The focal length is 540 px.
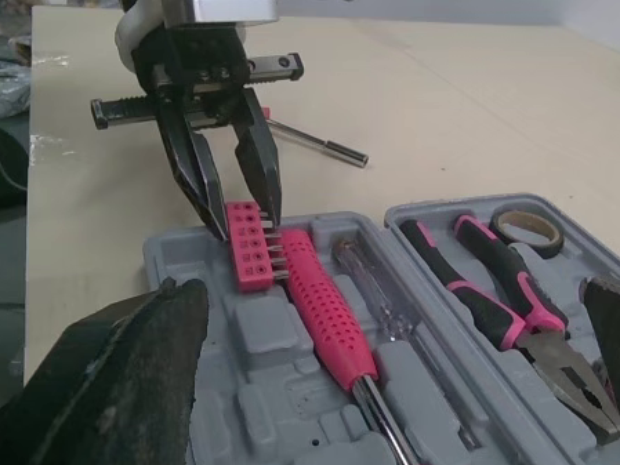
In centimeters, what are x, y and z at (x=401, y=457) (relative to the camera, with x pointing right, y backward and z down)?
(3.1, -18.1, 7.7)

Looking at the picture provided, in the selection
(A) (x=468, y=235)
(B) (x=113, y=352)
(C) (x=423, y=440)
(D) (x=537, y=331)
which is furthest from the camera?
(A) (x=468, y=235)

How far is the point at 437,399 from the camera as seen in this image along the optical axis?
0.652 ft

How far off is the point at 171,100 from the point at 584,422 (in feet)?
0.754

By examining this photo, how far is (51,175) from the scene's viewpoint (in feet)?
1.084

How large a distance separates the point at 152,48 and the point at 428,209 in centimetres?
16.7

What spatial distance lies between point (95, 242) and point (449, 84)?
0.412m

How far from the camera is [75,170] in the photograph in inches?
13.26

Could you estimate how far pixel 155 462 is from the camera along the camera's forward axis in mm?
73

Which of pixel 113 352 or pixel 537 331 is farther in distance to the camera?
pixel 537 331

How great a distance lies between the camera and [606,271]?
28.3 centimetres

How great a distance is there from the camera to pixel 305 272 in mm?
255

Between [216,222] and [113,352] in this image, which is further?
[216,222]

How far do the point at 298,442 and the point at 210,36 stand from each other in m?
0.175

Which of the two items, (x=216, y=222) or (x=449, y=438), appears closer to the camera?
(x=449, y=438)

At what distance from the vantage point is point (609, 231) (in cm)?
34.0

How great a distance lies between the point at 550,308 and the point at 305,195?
158 millimetres

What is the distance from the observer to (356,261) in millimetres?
272

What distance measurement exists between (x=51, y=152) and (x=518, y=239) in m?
0.291

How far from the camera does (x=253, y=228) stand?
0.878 feet

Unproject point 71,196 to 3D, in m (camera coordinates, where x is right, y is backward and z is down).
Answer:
(-0.131, -0.311, -0.020)

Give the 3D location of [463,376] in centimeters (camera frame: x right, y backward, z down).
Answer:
(6.1, -20.8, 5.7)

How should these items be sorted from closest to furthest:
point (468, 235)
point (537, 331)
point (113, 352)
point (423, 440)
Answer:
point (113, 352), point (423, 440), point (537, 331), point (468, 235)
